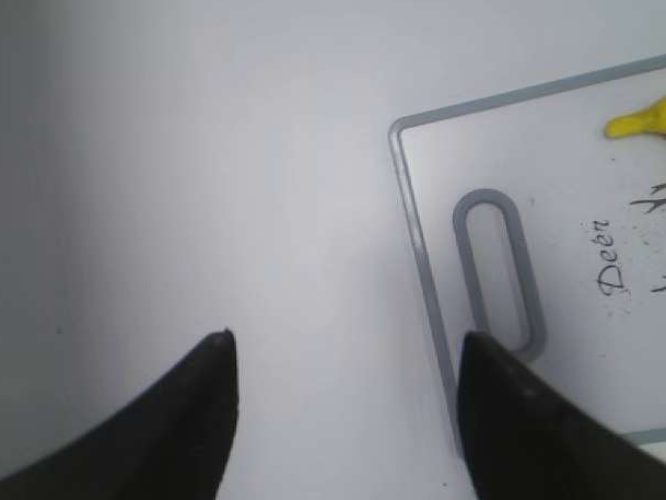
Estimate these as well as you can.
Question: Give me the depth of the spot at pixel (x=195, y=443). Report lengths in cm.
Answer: 9.3 centimeters

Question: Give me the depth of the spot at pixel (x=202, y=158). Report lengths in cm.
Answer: 36.1 centimeters

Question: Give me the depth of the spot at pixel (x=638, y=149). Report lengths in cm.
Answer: 31.7 centimeters

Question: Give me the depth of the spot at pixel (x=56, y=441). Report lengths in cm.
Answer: 38.4 centimeters

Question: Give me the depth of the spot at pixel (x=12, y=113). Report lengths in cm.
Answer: 37.9 centimeters

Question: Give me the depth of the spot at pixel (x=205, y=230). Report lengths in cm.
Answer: 36.3 centimeters

